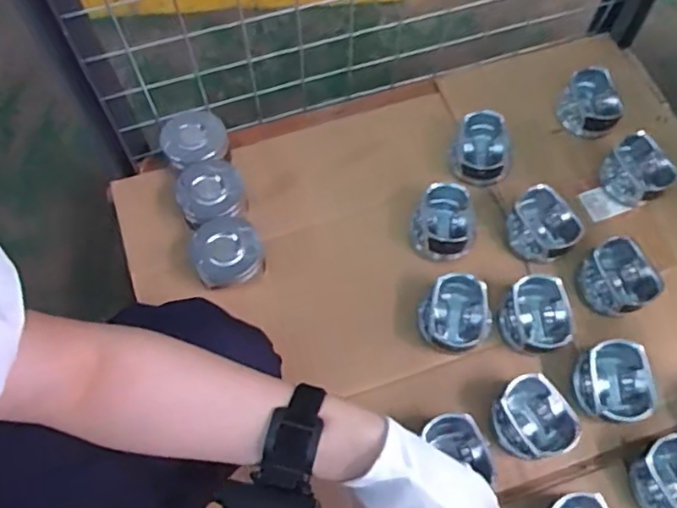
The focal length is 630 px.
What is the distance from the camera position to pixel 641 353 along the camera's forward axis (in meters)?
0.606

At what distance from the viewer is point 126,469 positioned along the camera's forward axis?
0.451 m

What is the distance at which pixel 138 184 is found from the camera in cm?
72.8

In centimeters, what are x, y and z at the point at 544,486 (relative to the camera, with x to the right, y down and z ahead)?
(19.9, 22.4, 60.5)

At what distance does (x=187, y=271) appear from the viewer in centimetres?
68.8

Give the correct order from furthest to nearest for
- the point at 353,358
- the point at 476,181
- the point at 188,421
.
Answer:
the point at 476,181 > the point at 353,358 > the point at 188,421

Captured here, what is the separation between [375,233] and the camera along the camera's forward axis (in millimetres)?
714

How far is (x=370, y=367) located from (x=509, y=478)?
171 millimetres

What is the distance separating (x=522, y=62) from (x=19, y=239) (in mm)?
759

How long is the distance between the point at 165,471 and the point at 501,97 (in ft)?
2.007

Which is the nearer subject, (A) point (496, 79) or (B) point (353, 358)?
(B) point (353, 358)

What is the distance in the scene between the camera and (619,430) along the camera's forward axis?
2.057ft

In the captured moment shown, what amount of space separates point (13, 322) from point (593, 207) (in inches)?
24.83

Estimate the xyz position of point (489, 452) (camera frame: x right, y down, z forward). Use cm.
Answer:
(14.0, 18.4, 58.3)

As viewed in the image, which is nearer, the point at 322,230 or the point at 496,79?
the point at 322,230

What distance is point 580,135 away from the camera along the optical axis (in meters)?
0.776

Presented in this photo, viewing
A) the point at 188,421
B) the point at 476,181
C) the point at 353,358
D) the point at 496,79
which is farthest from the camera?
the point at 496,79

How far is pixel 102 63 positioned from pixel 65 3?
0.081m

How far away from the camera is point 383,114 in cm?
78.9

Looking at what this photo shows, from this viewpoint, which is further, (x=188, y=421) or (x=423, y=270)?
(x=423, y=270)

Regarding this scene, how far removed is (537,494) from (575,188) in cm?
35.3

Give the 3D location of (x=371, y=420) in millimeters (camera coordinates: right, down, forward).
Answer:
(23, 113, 427)

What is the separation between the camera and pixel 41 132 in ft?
3.230
